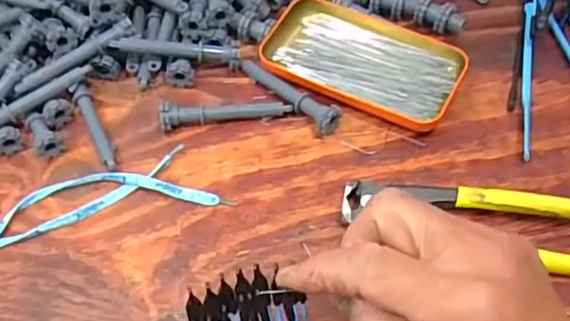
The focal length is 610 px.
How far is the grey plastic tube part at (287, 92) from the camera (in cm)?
44.4
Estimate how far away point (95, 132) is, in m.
0.432
